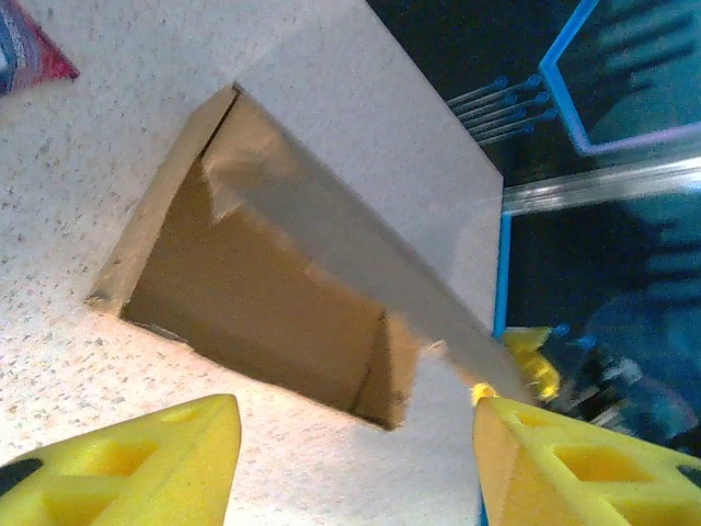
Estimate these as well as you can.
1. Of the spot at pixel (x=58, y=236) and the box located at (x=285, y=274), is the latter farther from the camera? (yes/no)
Yes
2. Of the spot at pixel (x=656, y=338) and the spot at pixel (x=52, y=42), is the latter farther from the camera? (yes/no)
No
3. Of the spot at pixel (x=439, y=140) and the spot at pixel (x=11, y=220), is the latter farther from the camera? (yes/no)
No
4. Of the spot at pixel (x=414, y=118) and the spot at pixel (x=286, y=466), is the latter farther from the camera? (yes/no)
No
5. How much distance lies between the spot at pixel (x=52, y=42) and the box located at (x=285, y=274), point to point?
My estimate is 222 mm.
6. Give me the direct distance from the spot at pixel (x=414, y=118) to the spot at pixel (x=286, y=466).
That's roughly 443 mm.
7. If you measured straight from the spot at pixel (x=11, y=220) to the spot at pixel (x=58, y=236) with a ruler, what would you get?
Best guess: 23 mm.
